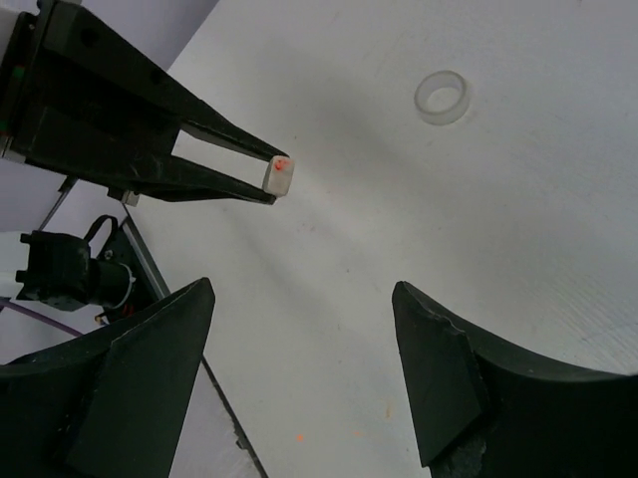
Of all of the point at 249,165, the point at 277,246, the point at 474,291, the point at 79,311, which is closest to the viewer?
the point at 474,291

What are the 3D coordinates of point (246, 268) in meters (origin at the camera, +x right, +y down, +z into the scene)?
(-0.087, 0.028, 0.469)

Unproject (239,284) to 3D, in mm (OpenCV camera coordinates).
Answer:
(-95, 47, 468)

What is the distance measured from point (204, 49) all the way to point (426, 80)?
0.401 metres

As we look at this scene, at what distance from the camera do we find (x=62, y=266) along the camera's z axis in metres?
0.453

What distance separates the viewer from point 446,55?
406mm

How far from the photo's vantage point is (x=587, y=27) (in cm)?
34.1

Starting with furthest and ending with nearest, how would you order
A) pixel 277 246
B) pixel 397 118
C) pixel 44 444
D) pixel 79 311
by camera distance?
pixel 79 311 > pixel 277 246 > pixel 397 118 > pixel 44 444

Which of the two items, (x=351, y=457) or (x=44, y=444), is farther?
(x=351, y=457)

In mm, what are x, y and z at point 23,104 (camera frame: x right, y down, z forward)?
(-123, -59, 160)

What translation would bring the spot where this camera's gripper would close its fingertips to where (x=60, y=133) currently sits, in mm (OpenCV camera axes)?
(-104, -64, 15)

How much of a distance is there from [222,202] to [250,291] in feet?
0.443

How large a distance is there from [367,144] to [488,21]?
0.171 m

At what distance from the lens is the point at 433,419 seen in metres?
0.099

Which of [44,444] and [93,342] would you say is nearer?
[44,444]

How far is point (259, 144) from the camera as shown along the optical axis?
0.219 metres

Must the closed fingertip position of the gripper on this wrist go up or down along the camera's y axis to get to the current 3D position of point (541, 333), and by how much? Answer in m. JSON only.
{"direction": "down", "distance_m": 0.052}

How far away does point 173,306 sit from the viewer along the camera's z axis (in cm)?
11.1

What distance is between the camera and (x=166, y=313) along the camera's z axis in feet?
0.346

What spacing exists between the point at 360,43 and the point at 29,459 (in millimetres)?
504

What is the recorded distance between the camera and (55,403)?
60 millimetres

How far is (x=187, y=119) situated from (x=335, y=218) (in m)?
0.244

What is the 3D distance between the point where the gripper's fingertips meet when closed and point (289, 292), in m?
0.284

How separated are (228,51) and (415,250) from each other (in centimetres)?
44.5

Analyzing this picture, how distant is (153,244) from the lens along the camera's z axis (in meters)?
0.570

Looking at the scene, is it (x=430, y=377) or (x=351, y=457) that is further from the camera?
(x=351, y=457)

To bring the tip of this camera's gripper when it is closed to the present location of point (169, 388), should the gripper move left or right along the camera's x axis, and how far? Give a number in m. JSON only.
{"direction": "left", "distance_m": 0.034}
